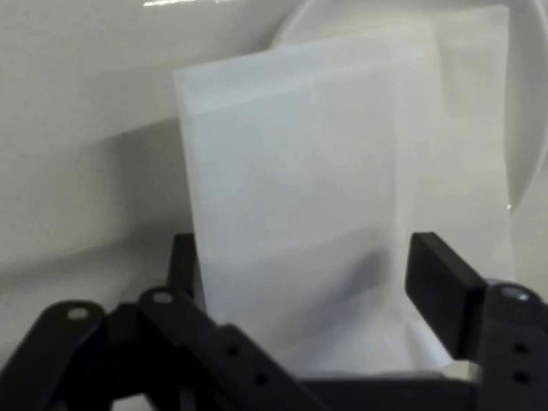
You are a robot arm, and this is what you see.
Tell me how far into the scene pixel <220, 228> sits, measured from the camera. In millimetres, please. 149
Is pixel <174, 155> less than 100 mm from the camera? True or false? False
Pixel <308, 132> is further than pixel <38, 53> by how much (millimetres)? 25
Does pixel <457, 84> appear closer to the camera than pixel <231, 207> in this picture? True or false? False
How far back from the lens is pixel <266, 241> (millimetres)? 158
